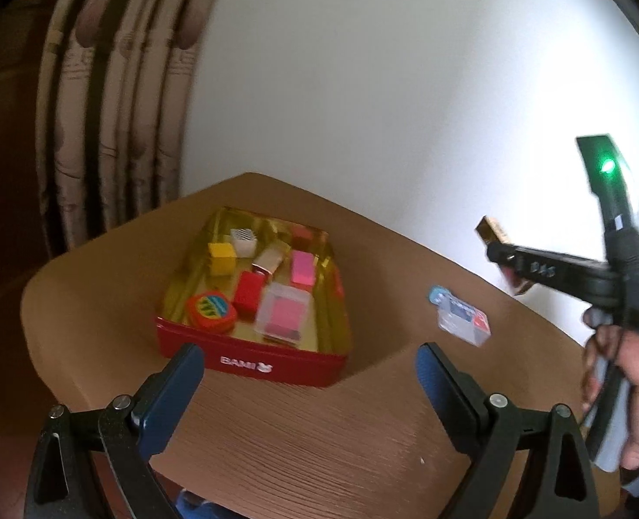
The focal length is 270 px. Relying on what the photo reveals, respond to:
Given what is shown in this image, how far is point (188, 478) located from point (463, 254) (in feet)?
2.242

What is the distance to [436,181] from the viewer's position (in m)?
0.556

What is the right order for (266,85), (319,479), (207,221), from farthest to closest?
(266,85)
(207,221)
(319,479)

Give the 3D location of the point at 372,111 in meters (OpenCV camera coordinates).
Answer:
(0.122, -0.335, 0.533)

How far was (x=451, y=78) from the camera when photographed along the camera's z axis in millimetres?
439

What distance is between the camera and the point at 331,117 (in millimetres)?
568

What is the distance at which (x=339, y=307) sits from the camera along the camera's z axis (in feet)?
0.930

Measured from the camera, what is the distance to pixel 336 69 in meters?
0.510

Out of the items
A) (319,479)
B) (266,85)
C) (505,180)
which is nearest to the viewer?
(319,479)

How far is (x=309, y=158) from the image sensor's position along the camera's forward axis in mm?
631

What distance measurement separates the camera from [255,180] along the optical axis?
2.087 feet

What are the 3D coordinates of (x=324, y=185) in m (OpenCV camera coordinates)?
(0.013, -0.185, 0.650)

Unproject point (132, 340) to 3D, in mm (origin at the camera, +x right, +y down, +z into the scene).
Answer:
(-185, 79, 209)

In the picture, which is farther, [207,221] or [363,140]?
[363,140]

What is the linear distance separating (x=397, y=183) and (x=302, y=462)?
1.882 ft

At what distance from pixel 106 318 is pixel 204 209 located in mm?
285

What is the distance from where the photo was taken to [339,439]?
20.2 centimetres

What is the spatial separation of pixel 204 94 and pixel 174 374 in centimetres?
81.0

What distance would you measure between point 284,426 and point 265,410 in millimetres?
23

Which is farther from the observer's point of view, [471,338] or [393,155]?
[393,155]

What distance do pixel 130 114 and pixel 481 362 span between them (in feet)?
3.201

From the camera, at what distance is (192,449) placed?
0.506 ft

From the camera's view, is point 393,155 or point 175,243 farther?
point 393,155
